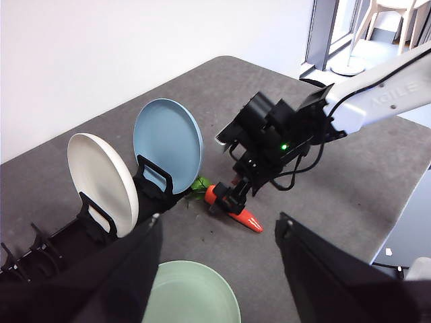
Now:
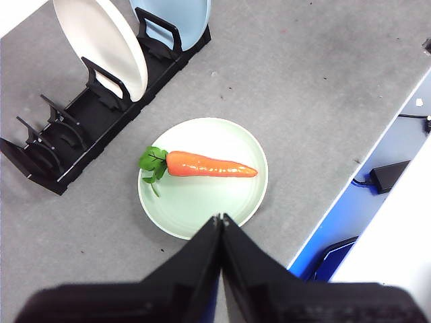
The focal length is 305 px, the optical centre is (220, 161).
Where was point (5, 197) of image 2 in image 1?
out of view
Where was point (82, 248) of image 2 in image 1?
out of view
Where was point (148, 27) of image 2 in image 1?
[146, 170]
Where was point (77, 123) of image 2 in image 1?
[60, 256]
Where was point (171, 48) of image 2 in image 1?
[163, 190]
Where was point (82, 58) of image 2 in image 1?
[80, 192]
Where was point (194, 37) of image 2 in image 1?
[185, 184]
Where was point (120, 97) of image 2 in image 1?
[107, 231]
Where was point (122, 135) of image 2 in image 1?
hidden
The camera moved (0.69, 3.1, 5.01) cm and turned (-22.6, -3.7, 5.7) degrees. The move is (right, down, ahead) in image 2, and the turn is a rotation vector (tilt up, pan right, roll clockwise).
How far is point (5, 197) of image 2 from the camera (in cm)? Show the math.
Same point in image 1: out of view, so can't triangulate
Depth ≈ 52.4 cm
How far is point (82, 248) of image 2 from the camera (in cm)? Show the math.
Same point in image 1: out of view, so can't triangulate
Depth ≈ 46.8 cm
